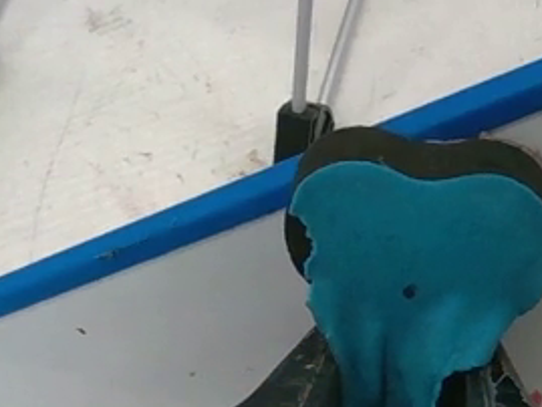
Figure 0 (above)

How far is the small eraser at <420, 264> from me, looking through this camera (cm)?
Looks like 11.9 cm.

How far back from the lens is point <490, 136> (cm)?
About 12.5 cm from the camera.

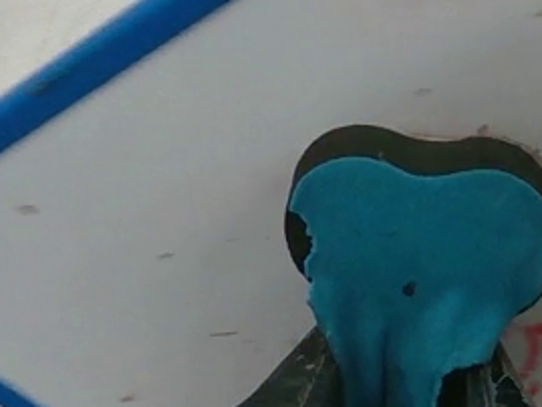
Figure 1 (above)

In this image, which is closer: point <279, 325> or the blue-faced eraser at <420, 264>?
The blue-faced eraser at <420, 264> is closer.

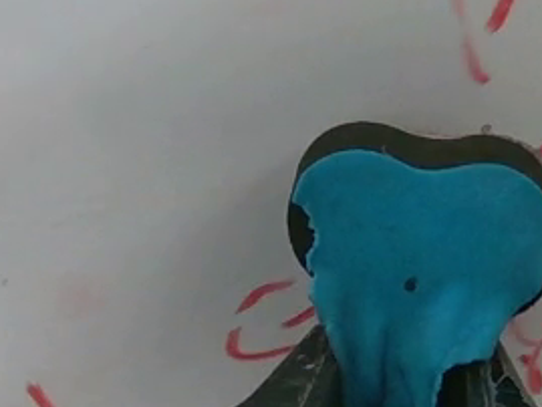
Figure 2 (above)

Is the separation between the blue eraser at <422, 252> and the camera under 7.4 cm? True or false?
False

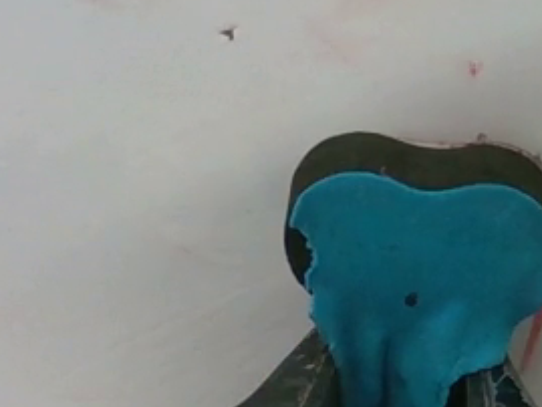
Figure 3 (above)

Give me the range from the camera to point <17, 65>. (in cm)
Approximately 13.2 cm.

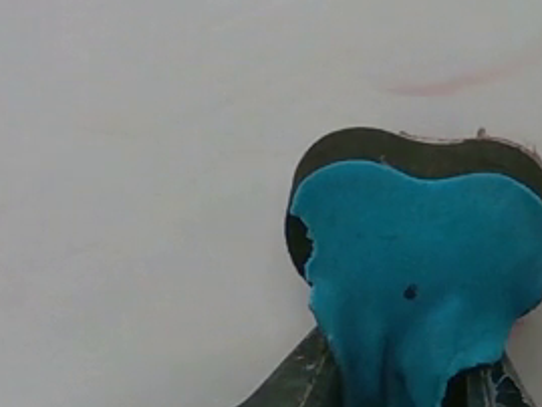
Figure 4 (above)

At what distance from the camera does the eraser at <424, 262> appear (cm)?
11.6 cm, roughly.

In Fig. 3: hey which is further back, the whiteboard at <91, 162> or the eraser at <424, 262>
The whiteboard is the farther one.

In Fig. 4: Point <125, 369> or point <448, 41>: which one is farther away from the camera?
Point <125, 369> lies farther out.

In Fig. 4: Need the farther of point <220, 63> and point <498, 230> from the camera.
The farther one is point <220, 63>.

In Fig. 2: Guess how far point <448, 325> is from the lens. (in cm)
11.7 cm, roughly.

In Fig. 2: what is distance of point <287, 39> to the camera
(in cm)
12.2 cm, roughly.

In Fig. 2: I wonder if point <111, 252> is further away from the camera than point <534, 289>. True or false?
True

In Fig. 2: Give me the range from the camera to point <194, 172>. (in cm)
The depth is 13.5 cm.

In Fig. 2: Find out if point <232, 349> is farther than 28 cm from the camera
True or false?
False

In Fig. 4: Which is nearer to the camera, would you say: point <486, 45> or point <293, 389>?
Should be point <293, 389>.

